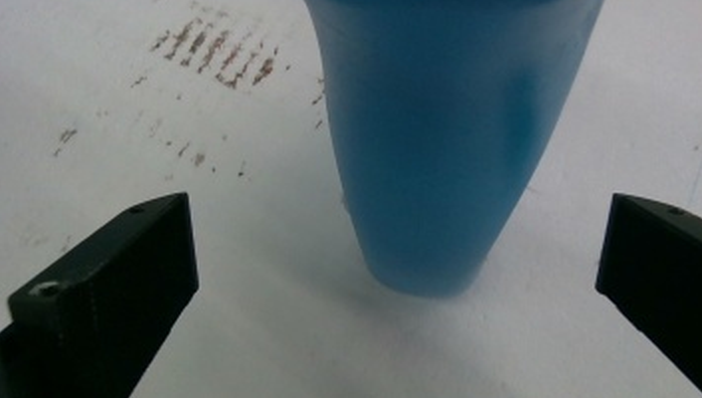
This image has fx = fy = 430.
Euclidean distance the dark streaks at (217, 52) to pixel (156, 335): 7.0 inches
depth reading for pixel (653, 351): 5.7 inches
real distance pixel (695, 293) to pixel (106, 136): 9.1 inches
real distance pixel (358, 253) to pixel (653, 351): 4.2 inches
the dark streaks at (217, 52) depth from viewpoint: 8.8 inches
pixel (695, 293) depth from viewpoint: 2.9 inches
